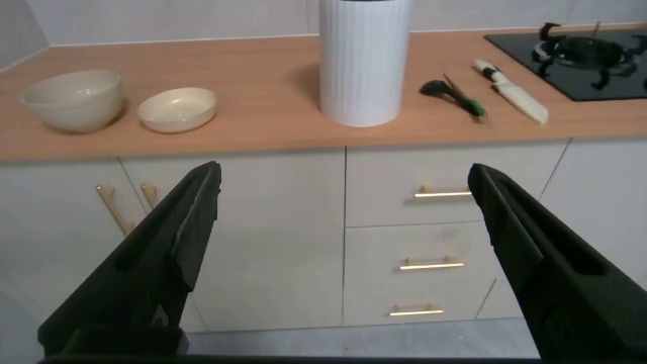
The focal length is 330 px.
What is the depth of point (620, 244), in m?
0.77
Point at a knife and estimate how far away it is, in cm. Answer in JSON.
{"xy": [509, 90], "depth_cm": 61.5}
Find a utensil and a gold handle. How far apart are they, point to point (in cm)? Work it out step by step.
Utensil: pixel (178, 110), depth ≈ 59.0 cm
Gold handle: pixel (106, 191), depth ≈ 57.3 cm
Gap in the image plane ≈ 18.7 cm
Depth gap = 59.0 - 57.3 = 1.7 cm
Distance = sqrt(gap in the image plane^2 + depth gap^2) = sqrt(18.7^2 + 1.7^2) = 18.8 cm
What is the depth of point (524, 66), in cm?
73.5
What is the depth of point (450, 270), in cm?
80.1
